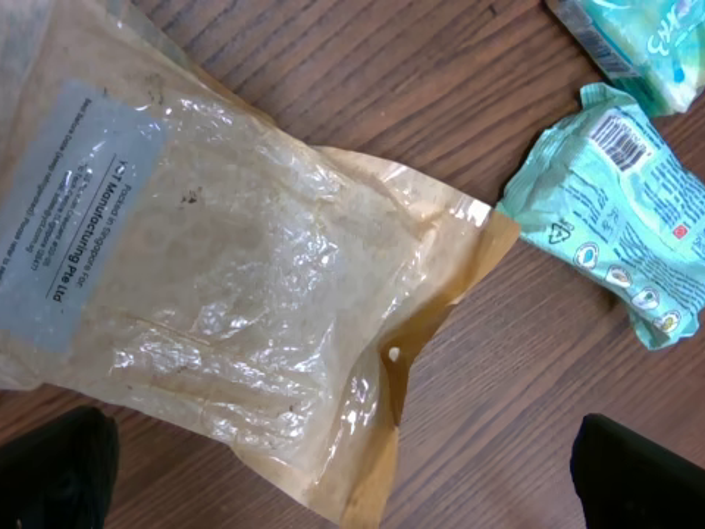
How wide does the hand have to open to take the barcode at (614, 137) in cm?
1.5cm.
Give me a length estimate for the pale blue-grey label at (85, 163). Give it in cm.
7.7cm.
